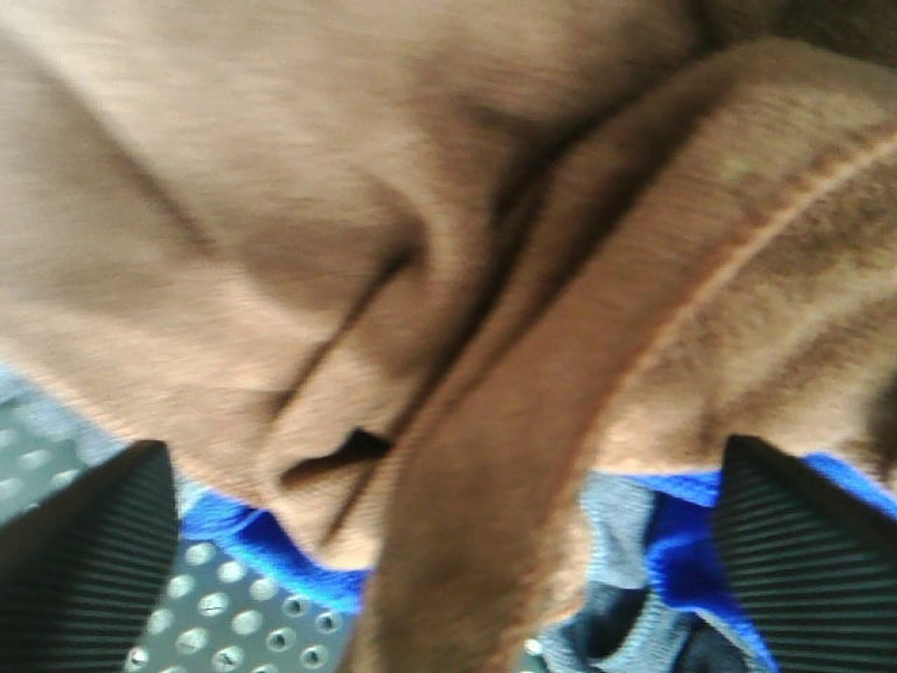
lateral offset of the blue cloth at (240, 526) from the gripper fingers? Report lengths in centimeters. 5.8 centimeters to the left
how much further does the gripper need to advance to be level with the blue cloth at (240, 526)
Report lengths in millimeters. 63 millimeters
